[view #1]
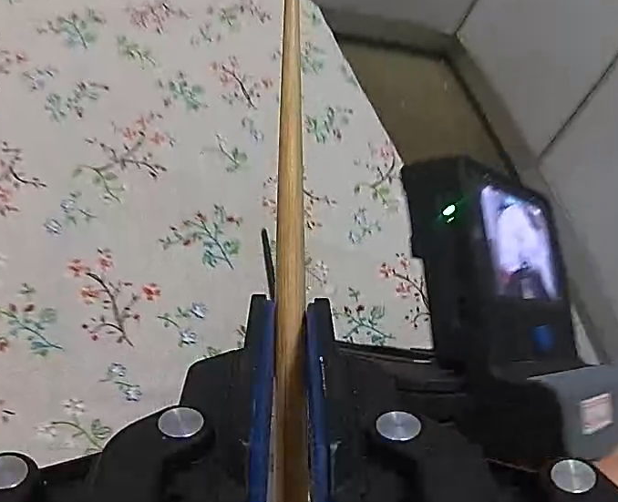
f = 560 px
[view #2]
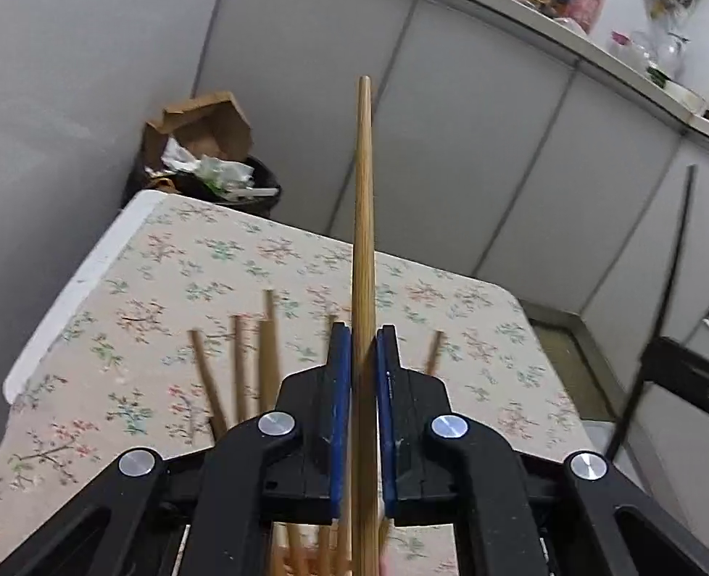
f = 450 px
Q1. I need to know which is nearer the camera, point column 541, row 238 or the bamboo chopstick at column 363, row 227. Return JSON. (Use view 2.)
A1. {"answer": "bamboo chopstick at column 363, row 227"}

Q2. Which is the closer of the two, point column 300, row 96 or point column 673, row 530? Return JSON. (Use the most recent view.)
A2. {"answer": "point column 673, row 530"}

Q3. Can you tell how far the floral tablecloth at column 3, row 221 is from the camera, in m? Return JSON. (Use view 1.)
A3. {"answer_m": 0.299}

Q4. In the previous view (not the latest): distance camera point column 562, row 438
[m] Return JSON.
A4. {"answer_m": 0.147}

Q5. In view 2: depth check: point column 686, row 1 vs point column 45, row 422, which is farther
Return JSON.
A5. {"answer": "point column 686, row 1"}

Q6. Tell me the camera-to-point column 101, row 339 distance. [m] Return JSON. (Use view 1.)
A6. {"answer_m": 0.288}

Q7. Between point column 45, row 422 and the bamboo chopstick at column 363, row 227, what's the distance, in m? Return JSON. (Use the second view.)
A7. {"answer_m": 0.295}

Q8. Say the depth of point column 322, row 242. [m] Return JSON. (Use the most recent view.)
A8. {"answer_m": 0.617}

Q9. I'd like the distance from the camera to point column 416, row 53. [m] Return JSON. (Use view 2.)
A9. {"answer_m": 0.838}

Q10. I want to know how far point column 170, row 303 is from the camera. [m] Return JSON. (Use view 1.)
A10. {"answer_m": 0.316}

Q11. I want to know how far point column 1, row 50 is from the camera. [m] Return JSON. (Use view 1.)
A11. {"answer_m": 0.365}

